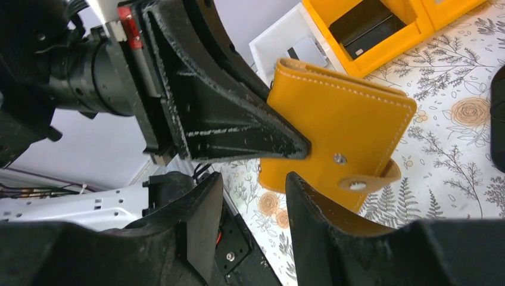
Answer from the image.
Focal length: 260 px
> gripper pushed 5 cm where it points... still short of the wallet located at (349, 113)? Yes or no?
no
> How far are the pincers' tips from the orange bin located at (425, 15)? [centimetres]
That's about 35.1 cm.
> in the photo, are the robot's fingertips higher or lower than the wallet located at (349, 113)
The robot's fingertips are lower in the photo.
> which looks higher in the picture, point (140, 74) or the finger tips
Point (140, 74) is higher in the picture.
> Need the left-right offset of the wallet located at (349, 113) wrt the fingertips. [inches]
2.1 in right or so.
